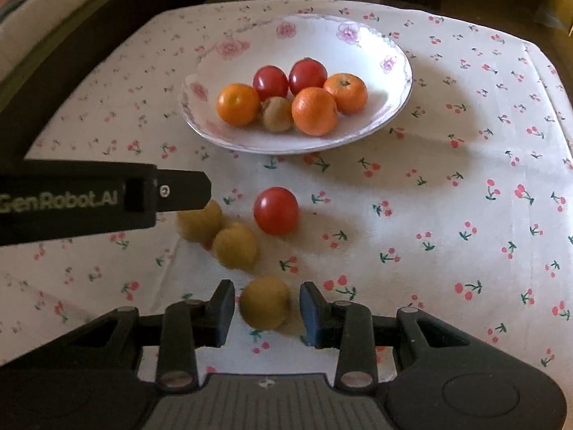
Seen from the wrist camera, is moving the brown kiwi at 264,302 toward the white floral bowl at 399,54 a move to the right or to the left?
right

Which horizontal direction does the white floral bowl at 399,54 take toward the loose red tomato at 276,211 in this image, right or left?
left

To place the loose red tomato at 276,211 at the brown kiwi at 264,302, would a person move it down or up in the picture?
down

If the brown kiwi at 264,302 stays put, does the white floral bowl at 399,54 need a nudge closer to the camera or farther from the camera to meet it?
closer

